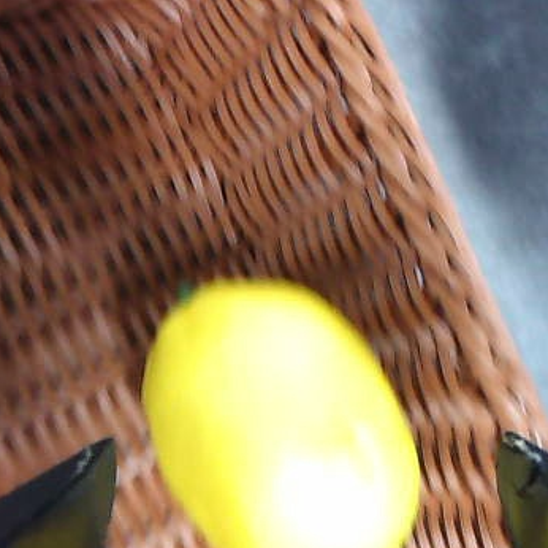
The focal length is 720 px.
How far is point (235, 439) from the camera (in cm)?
15.3
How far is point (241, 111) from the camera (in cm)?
19.5
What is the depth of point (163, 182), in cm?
20.3
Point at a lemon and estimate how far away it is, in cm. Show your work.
Location: (284, 437)
Opposite edges: (174, 498), (392, 388)
Apparent span = √((392 − 174)² + (498 − 388)²) = 244 px
True span ≈ 5.6 cm
Depth = focal length × true span / apparent span = 720 × 5.6 / 244 = 16.5 cm
